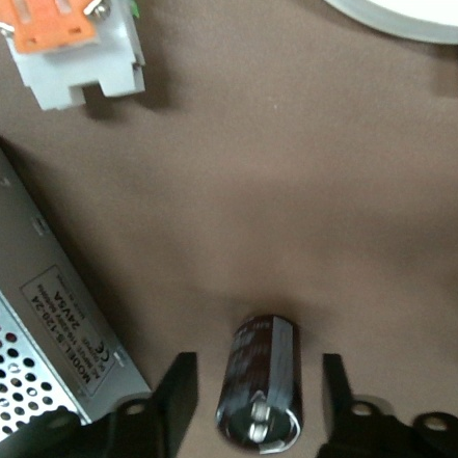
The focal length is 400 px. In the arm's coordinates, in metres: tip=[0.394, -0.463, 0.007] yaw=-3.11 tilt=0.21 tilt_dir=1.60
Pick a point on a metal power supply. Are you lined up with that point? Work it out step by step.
Metal power supply: pixel (10, 316)
Going straight down, the gripper lands at: (258, 389)
Gap right in the picture: about -0.077 m
Gap up in the picture: about 0.047 m
Picture right, in the arm's axes = (cos(yaw), sin(yaw)) = (cos(-3.11), sin(-3.11)) = (-1.000, -0.032)
Picture up, in the arm's axes = (-sin(yaw), cos(yaw)) = (0.032, -1.000)
Move = gap right * picture right + gap up * picture up = -0.077 * (-1.000, -0.032) + 0.047 * (0.032, -1.000) = (0.079, -0.045) m
Target = tip + move = (0.394, -0.463) + (0.079, -0.045) = (0.473, -0.508) m
Length of the move = sqrt(0.079^2 + (-0.045)^2) = 0.091 m
Lined up (within 0.02 m)? 0.091 >= 0.02, so no
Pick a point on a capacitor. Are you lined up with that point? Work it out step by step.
Capacitor: pixel (260, 383)
Going straight down, the gripper lands at: (258, 389)
Gap right in the picture: about 0.003 m
Gap up in the picture: about 0.023 m
Picture right, in the arm's axes = (cos(yaw), sin(yaw)) = (cos(-3.11), sin(-3.11)) = (-1.000, -0.032)
Picture up, in the arm's axes = (-sin(yaw), cos(yaw)) = (0.032, -1.000)
Move = gap right * picture right + gap up * picture up = 0.003 * (-1.000, -0.032) + 0.023 * (0.032, -1.000) = (-0.002, -0.023) m
Target = tip + move = (0.394, -0.463) + (-0.002, -0.023) = (0.392, -0.486) m
Length of the move = sqrt((-0.002)^2 + (-0.023)^2) = 0.023 m
Lined up (within 0.02 m)? 0.023 >= 0.02, so no
